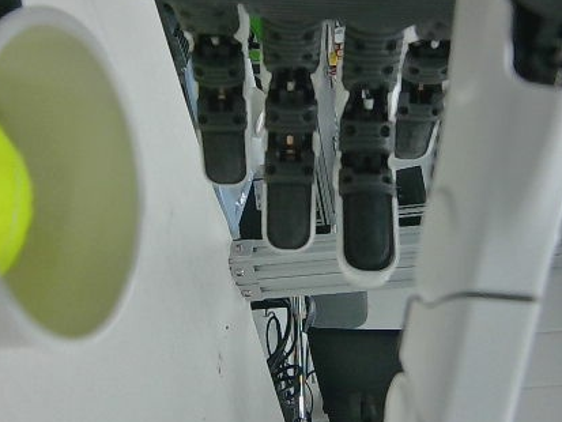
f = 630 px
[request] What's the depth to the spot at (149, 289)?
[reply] It's about 444 millimeters away.
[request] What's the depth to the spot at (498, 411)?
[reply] It's about 94 millimeters away.
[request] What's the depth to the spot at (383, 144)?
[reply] It's about 192 millimeters away.
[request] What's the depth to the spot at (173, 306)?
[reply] It's about 489 millimeters away.
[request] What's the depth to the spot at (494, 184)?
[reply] It's about 79 millimeters away.
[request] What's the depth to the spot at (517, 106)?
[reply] It's about 74 millimeters away.
